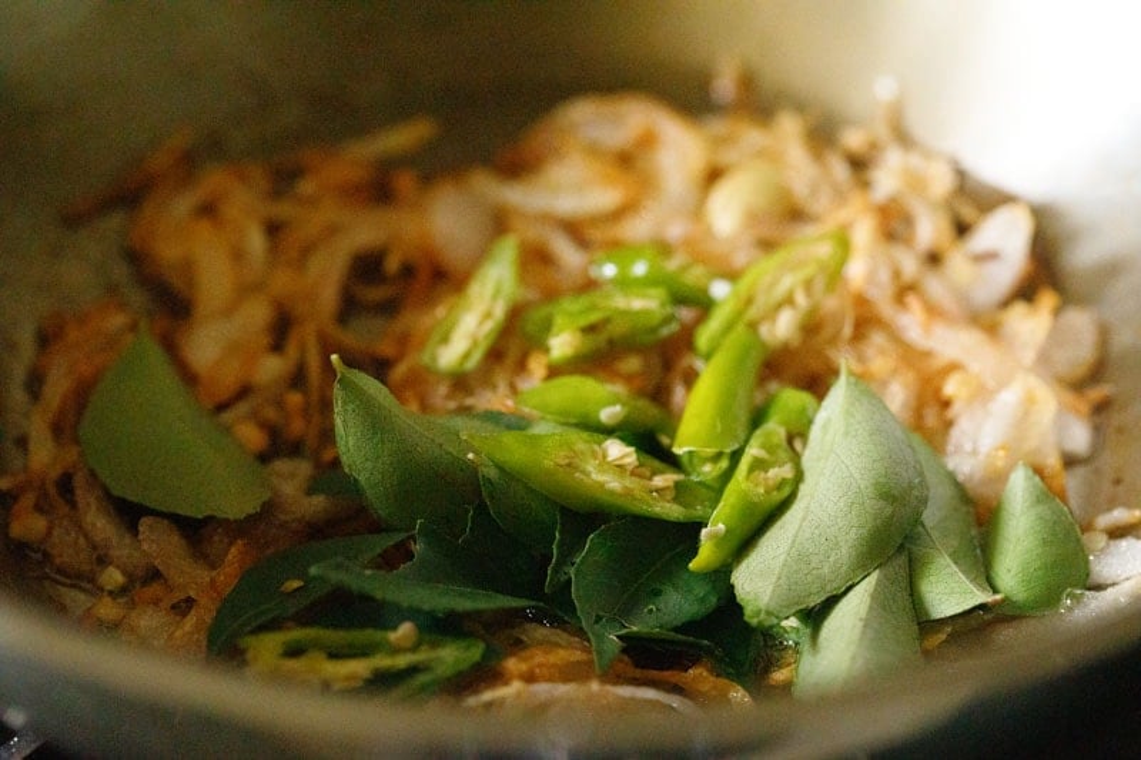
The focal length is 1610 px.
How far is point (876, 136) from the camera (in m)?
0.297
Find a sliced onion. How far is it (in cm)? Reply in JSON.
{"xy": [993, 257], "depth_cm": 27.4}
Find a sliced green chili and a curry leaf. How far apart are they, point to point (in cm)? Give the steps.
Sliced green chili: at (598, 474), depth ≈ 22.0 cm
Curry leaf: at (836, 509), depth ≈ 21.2 cm
Difference across the image ≈ 3.2 cm
Depth difference = 22.0 - 21.2 = 0.8 cm
Total distance = sqrt(difference across the image^2 + depth difference^2) = sqrt(3.2^2 + 0.8^2) = 3.3 cm
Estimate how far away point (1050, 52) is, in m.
0.275
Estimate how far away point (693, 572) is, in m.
0.217
